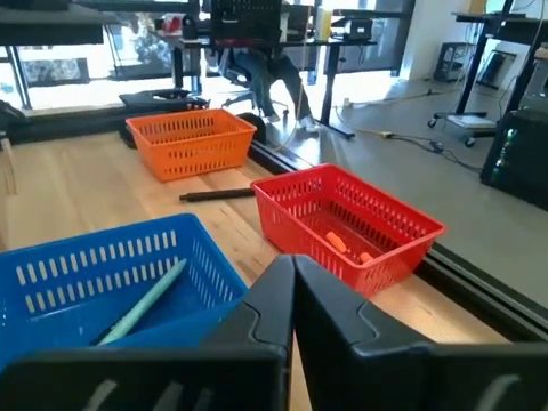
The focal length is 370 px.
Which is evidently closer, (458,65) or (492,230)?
(492,230)

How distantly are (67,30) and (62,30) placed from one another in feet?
0.041

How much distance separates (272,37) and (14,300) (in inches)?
96.76

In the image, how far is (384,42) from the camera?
4784 millimetres

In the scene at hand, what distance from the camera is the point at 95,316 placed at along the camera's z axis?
274 mm

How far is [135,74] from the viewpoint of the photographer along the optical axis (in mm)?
3381

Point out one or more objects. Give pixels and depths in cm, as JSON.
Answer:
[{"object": "teal pen", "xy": [142, 303], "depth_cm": 26.9}]

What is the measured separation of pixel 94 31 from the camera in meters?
0.901

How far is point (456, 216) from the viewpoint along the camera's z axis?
2237 mm

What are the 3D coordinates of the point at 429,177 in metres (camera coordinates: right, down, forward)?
(1.110, -0.200, 2.678)

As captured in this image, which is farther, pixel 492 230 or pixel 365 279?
pixel 492 230

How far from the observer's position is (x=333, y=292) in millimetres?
80

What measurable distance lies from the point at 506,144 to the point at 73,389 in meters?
2.970

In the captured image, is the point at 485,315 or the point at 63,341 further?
the point at 485,315

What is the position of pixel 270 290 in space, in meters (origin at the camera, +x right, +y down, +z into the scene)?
(-0.001, 0.018, 0.079)

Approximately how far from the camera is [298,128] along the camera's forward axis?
3.391 m

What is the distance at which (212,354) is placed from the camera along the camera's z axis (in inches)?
1.37

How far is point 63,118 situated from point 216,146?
1.028 ft
